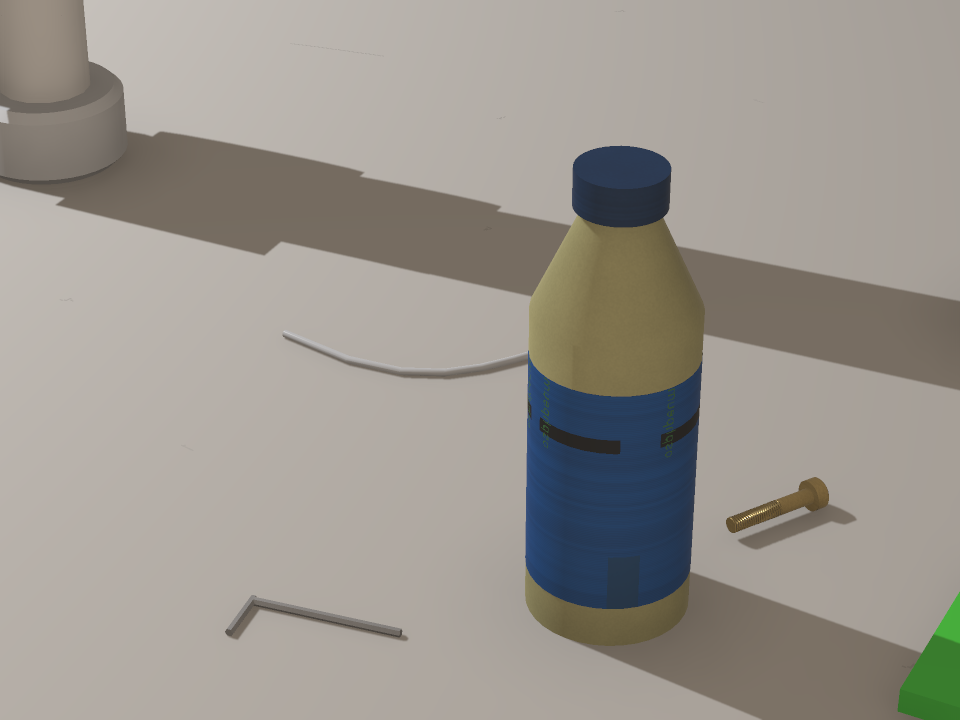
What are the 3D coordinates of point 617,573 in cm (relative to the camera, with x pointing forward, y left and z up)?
(77.9, -4.4, -6.9)

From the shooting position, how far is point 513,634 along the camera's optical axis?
799 mm

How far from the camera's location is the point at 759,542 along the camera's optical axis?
845 mm

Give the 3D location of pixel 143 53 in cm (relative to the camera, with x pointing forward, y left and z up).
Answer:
(121.2, 16.9, 15.4)

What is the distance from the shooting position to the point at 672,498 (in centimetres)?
77.3

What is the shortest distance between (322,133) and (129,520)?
0.324 metres

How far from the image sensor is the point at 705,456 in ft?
2.929

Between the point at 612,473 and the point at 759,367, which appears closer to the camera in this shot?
the point at 612,473

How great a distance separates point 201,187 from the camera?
108.3 centimetres

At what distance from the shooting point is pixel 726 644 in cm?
79.5

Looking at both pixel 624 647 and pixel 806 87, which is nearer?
pixel 624 647

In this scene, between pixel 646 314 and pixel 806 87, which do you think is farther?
pixel 806 87

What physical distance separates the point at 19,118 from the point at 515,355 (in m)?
0.268

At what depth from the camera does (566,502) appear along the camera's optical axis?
2.528ft

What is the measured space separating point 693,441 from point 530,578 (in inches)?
2.98

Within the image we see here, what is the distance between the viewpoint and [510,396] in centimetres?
92.9

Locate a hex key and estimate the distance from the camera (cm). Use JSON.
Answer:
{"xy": [309, 614], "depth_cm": 80.5}

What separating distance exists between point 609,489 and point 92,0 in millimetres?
610
